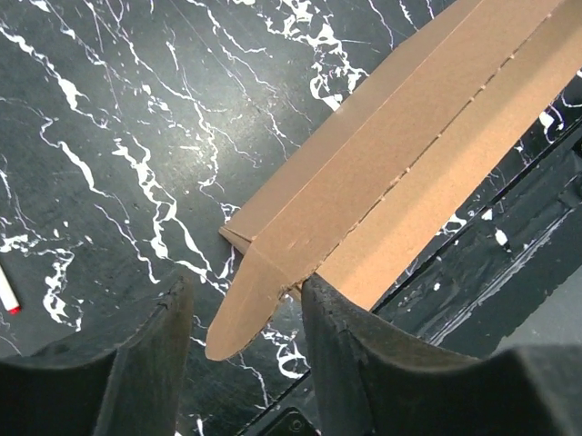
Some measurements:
**Give the depth of point (x=160, y=229) relative to the camera. (Unit: inches)**
13.9 inches.

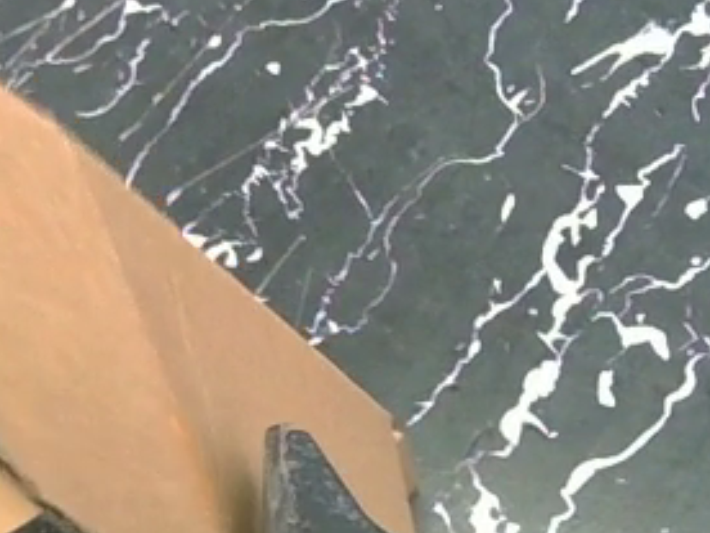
**Give the depth of point (x=127, y=29) relative to the camera. (Unit: inches)**
16.8 inches.

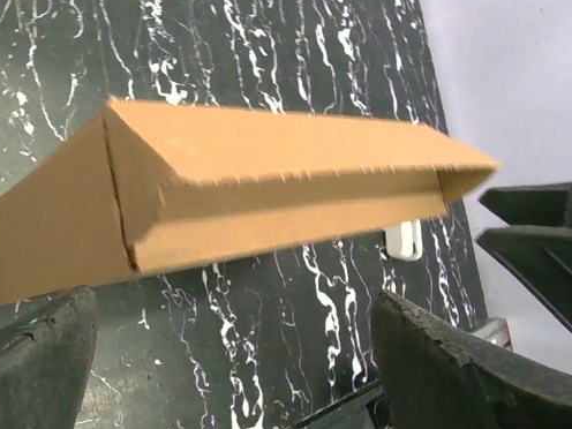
**Give the depth of point (x=140, y=148) relative to the camera. (Unit: inches)**
6.6 inches.

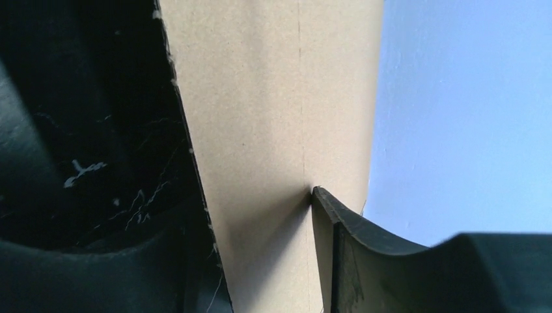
**Give the depth of point (x=206, y=42) relative to the camera. (Unit: inches)**
2.7 inches.

